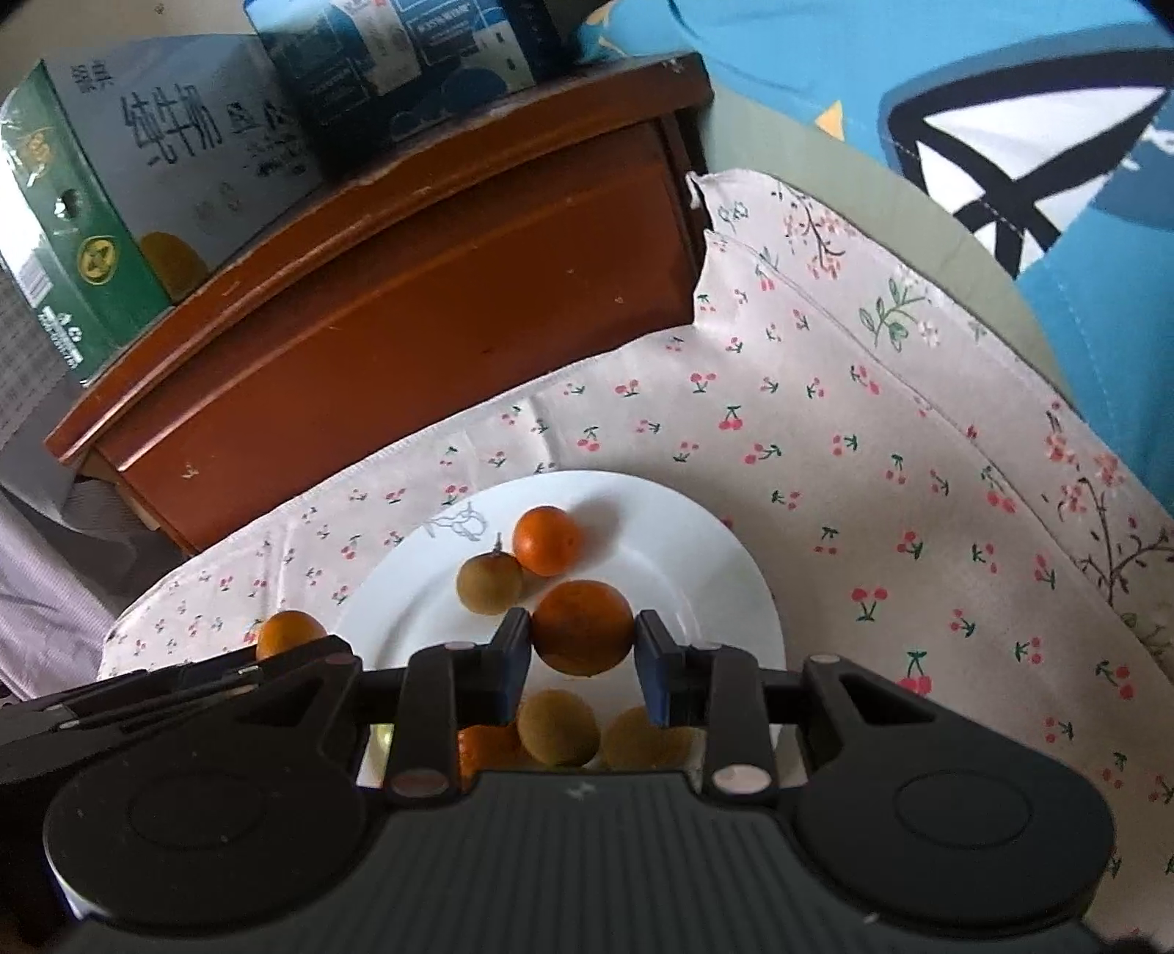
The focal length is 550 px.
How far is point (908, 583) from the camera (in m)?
0.181
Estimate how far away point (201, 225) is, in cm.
25.5
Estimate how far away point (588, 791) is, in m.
0.055
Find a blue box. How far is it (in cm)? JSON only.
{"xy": [412, 66], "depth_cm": 34.5}
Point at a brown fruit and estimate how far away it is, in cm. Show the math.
Position in the image: (487, 583)
Endpoints: (463, 605), (515, 561)
Span in the image = √((515 - 463)² + (605 - 561)²) = 68 px
Real span ≈ 3.0 cm
Distance = focal length × real span / span in the image = 550 × 3.0 / 68 = 24.3 cm
